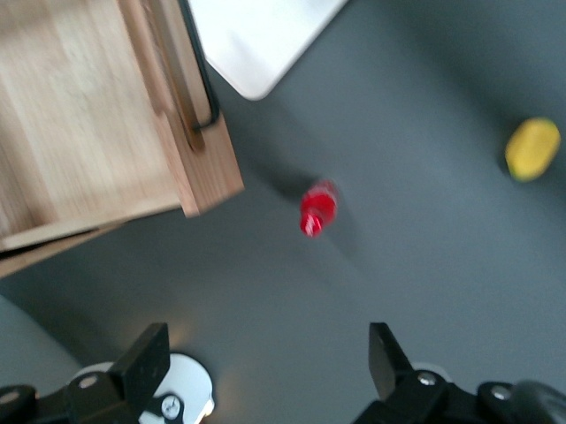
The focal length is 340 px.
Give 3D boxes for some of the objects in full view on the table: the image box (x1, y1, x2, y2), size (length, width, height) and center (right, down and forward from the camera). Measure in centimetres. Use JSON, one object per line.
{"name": "red bottle", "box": [300, 180, 338, 238], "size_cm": [4.8, 4.3, 18.4], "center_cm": [5.9, -1.8, 51.1]}
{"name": "yellow object", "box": [505, 117, 561, 182], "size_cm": [8.9, 5.7, 4.5], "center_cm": [36.3, -9.4, 49.6]}

